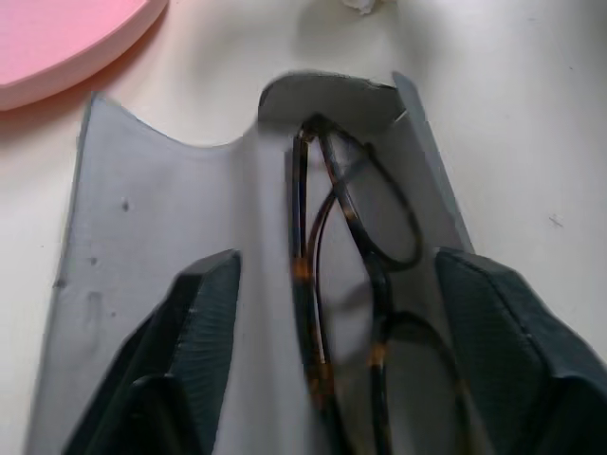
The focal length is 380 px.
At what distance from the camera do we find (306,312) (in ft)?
0.415

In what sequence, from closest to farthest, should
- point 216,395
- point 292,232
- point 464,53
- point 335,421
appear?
point 216,395, point 335,421, point 292,232, point 464,53

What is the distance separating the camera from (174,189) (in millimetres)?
149

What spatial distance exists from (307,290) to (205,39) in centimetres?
14.2

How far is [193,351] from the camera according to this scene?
6.5cm

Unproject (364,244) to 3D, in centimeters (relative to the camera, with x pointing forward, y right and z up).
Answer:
(13.6, 2.1, -0.6)

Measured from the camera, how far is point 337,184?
146 mm

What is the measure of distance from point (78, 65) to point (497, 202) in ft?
0.589

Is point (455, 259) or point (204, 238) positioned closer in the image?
point (455, 259)

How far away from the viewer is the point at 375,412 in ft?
0.367

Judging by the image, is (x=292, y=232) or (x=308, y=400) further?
(x=292, y=232)

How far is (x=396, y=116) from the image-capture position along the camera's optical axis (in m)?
0.148

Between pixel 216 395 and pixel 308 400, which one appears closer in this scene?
pixel 216 395

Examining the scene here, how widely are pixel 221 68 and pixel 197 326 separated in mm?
149

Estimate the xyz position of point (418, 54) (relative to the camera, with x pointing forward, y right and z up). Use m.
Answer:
(0.180, 0.054, 0.085)

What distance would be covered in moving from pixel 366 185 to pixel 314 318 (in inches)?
2.17

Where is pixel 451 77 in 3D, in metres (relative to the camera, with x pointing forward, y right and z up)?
(0.174, 0.068, 0.071)

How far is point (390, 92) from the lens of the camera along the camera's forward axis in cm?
13.7

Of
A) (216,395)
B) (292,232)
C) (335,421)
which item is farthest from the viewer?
(292,232)

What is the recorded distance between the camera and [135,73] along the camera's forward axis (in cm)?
17.9

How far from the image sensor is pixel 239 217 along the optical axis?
142 mm

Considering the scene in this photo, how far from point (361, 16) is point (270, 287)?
15.1 centimetres

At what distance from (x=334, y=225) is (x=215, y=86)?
9.2 centimetres
